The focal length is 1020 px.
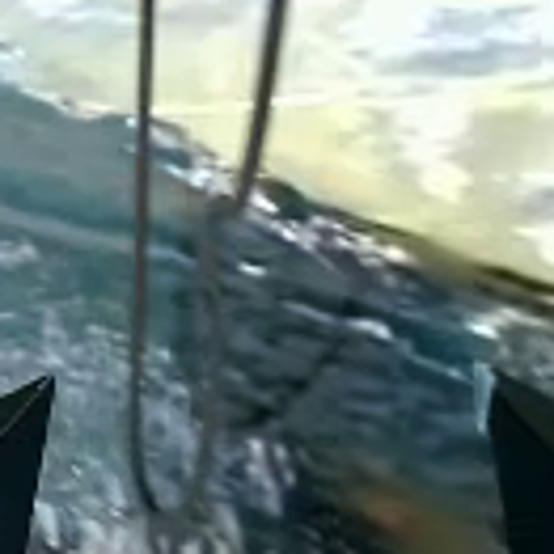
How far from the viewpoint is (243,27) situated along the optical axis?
10.62 inches

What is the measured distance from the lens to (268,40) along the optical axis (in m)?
0.268

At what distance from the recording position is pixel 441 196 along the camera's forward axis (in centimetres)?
25.7

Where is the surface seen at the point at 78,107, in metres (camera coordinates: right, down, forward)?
(-0.058, -0.049, 0.292)

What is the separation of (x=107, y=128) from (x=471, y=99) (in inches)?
4.07

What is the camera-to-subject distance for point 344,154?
265mm

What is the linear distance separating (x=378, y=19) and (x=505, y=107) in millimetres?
39

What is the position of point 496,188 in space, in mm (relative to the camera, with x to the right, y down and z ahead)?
(54, -22, 252)

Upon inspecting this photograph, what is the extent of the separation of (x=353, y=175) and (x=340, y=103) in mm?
19

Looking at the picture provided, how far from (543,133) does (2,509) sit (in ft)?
0.557

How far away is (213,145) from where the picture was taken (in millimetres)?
278

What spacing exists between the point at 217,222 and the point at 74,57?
64mm

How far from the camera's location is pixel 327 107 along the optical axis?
0.869 ft

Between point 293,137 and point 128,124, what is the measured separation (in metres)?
0.050

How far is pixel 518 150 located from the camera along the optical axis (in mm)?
249

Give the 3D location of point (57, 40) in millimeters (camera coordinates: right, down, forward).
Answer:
(-64, -69, 291)

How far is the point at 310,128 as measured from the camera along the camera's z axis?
0.877 feet

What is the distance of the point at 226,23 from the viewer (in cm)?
27.1
